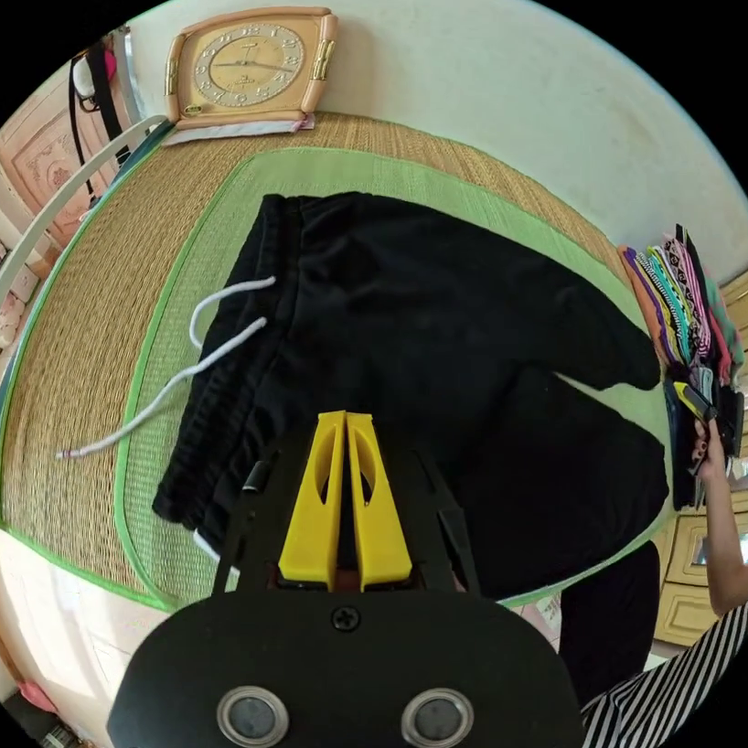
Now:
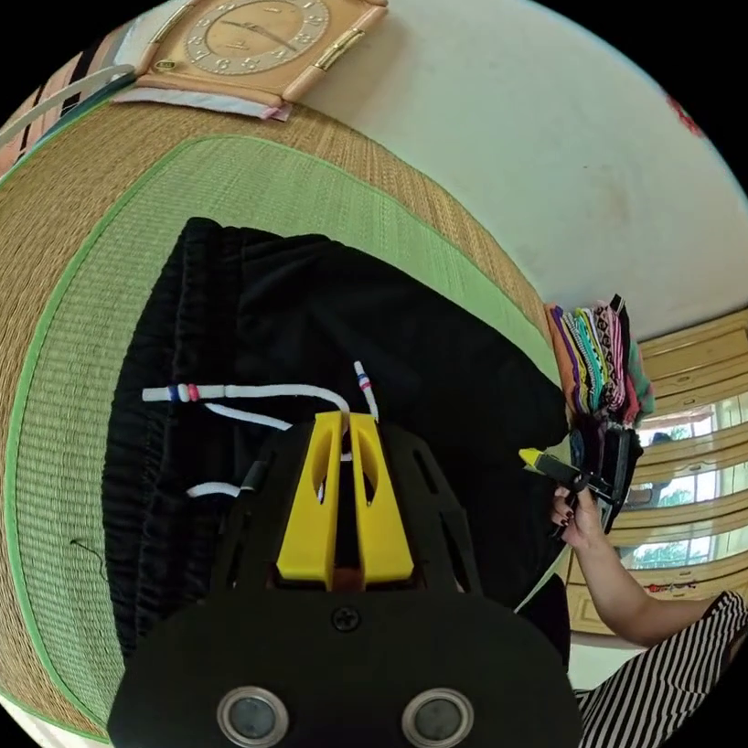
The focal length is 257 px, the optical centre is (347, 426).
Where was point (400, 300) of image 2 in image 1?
[430, 228]
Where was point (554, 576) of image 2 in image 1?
[646, 543]
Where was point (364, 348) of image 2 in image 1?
[397, 258]
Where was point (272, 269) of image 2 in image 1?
[319, 217]
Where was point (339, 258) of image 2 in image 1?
[371, 203]
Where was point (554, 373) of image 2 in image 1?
[637, 316]
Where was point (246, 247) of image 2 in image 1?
[302, 205]
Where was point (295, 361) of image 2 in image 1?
[342, 267]
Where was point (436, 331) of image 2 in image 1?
[471, 250]
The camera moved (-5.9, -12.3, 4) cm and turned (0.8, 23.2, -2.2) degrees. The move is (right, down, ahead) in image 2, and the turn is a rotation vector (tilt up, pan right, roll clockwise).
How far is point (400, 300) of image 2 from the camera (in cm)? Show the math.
In image 1: (430, 228)
Lens distortion: too large to triangulate
Depth by eye ≈ 27.7 cm
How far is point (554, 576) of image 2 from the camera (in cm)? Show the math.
In image 1: (646, 543)
Lens distortion: too large to triangulate
Depth by eye ≈ 50.0 cm
